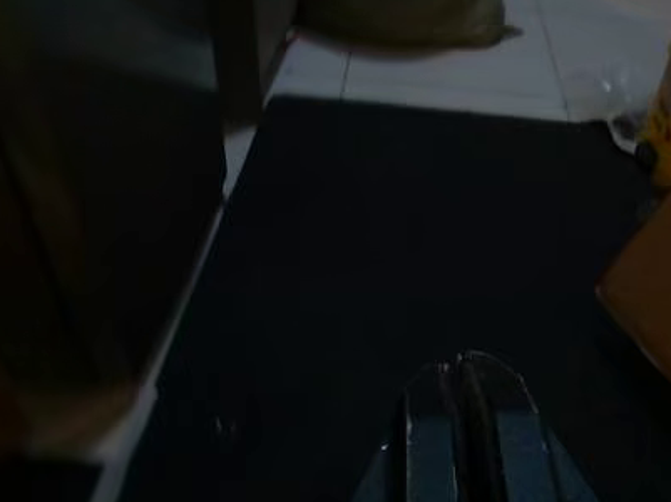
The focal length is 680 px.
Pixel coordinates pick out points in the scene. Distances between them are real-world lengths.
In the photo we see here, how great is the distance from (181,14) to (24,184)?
0.389m

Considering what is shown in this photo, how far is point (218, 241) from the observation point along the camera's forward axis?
3.987ft

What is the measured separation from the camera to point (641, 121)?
147.3cm

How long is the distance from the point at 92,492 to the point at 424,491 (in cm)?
90.9

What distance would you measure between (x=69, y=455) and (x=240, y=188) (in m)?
0.583

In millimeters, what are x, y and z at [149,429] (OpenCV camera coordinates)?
(-249, 241, 944)

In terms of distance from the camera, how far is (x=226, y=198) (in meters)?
1.321

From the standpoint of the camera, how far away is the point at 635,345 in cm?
104.7

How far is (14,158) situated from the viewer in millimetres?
746

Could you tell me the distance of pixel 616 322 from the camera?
100.8cm

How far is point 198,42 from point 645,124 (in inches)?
37.46

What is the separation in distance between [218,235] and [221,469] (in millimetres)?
459

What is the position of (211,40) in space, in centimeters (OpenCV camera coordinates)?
(-20.0, -34.5, 116.8)

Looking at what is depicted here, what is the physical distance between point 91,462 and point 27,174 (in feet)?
1.265

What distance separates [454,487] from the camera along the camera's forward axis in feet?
0.238

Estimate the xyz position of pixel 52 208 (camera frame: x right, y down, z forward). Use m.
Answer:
(-0.307, -0.046, 0.788)

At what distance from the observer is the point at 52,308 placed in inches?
35.14

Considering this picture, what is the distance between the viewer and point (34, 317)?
0.907m
